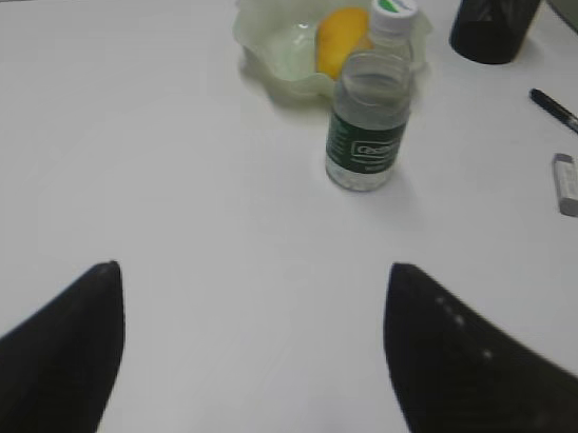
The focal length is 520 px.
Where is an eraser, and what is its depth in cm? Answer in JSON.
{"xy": [562, 163], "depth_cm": 47.9}
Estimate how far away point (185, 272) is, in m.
0.398
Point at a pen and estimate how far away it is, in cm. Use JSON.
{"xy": [539, 96], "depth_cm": 54.1}
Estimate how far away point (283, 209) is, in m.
0.442
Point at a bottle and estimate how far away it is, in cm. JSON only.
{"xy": [370, 111], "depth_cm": 39.1}
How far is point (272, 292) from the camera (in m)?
0.387
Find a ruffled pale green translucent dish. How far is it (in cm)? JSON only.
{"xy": [281, 12], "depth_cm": 61.5}
